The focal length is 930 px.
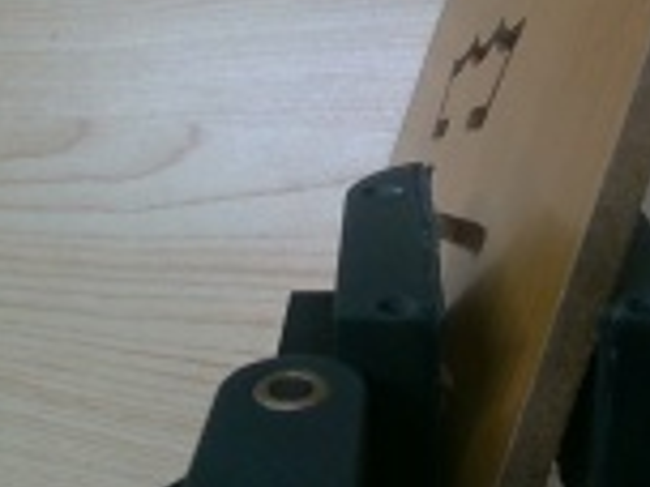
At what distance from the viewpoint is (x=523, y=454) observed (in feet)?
0.25

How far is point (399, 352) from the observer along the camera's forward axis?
0.08m

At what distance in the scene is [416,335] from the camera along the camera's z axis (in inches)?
3.11

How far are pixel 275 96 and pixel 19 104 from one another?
7.6 centimetres

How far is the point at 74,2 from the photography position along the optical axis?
0.25 m

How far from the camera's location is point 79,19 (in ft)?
0.81

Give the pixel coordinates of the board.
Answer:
(570,79)

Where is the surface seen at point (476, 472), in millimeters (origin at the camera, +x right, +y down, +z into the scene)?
(13, 20, 81)

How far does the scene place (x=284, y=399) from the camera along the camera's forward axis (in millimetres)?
78

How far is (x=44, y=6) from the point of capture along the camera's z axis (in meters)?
0.25

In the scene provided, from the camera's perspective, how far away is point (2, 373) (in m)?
0.25

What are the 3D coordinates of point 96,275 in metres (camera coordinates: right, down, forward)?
(-0.056, 0.008, 0.238)

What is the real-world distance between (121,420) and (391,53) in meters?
0.11
